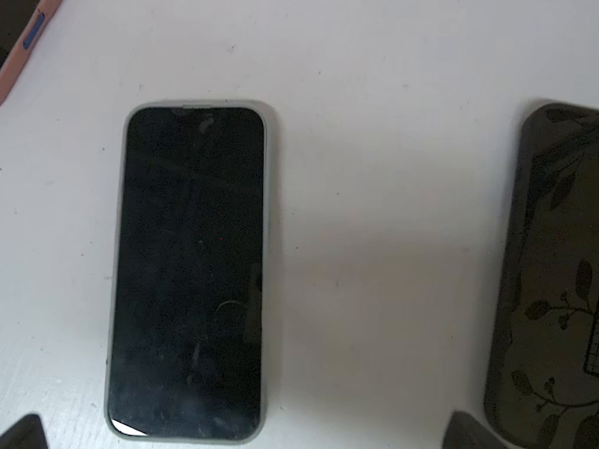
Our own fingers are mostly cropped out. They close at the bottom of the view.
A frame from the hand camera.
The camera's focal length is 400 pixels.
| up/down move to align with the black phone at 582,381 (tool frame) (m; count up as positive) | -0.054 |
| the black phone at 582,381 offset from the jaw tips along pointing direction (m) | 0.062 |
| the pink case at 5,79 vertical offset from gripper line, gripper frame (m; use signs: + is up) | +0.051 |
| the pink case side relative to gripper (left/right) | left |
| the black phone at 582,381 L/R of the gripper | right |
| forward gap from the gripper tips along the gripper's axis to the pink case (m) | 0.162 |
